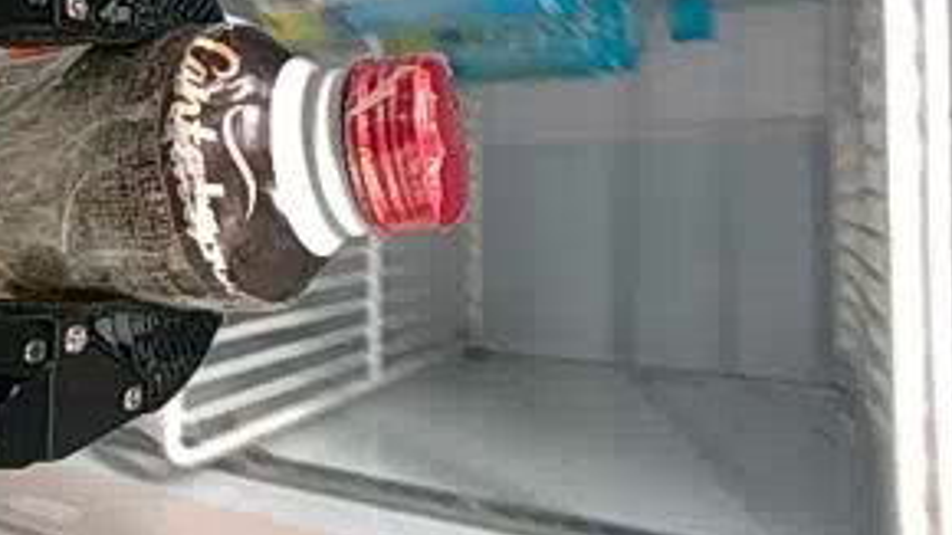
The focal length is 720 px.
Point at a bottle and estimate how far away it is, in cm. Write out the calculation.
Position in the image: (165, 169)
Opposite edges: (164, 37), (164, 300)
Apparent size = 300 - 37 = 263 px
Actual size ≈ 5.3 cm
Distance from the camera = focal length · actual size / apparent size = 720 · 5.3 / 263 = 14.5 cm
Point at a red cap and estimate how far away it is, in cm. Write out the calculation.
Position in the image: (405, 146)
Opposite edges: (395, 59), (416, 229)
Apparent size = √((416 - 395)² + (229 - 59)²) = 171 px
Actual size ≈ 3.5 cm
Distance from the camera = focal length · actual size / apparent size = 720 · 3.5 / 171 = 14.7 cm
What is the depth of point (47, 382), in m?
0.122
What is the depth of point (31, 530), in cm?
27.3
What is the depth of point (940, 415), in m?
0.189
